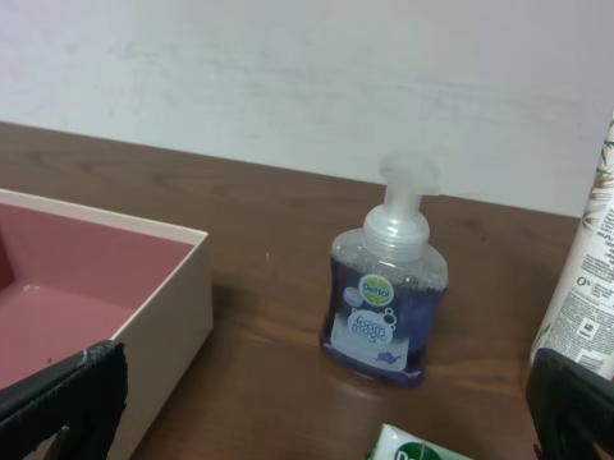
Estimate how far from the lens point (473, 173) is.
Around 0.571m.
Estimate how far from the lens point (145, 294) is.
Around 0.339m.
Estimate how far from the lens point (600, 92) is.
Around 0.484m.
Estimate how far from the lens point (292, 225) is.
Around 0.492m.
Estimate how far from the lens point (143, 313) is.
Around 0.227m.
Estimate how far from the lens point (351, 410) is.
Around 0.283m.
